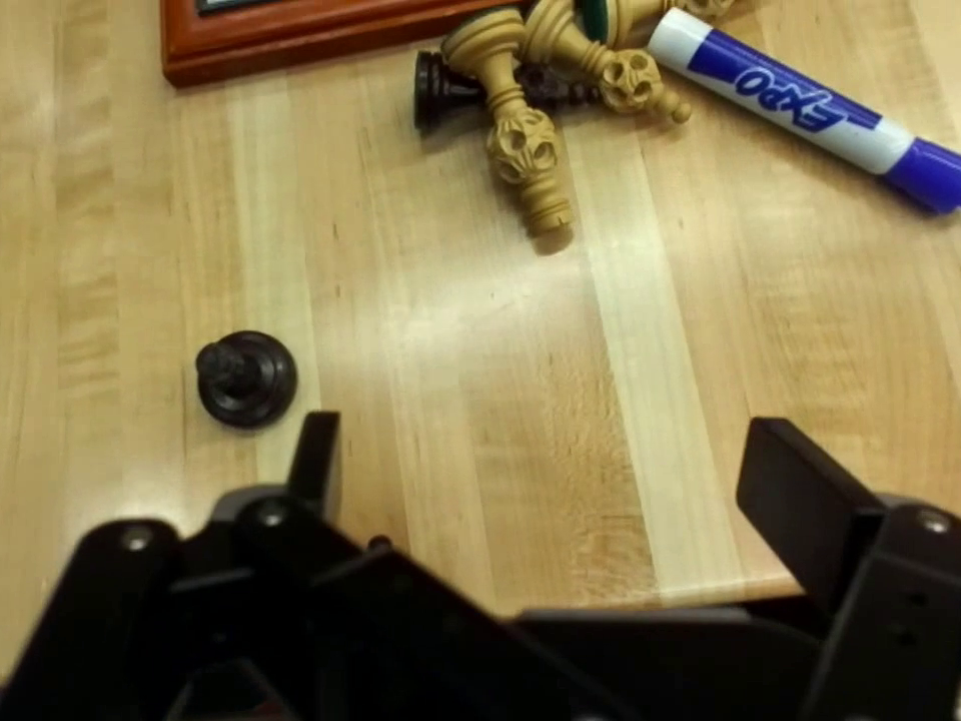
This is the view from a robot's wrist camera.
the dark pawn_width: 3.7 cm
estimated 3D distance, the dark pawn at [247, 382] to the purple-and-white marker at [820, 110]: 21.6 cm
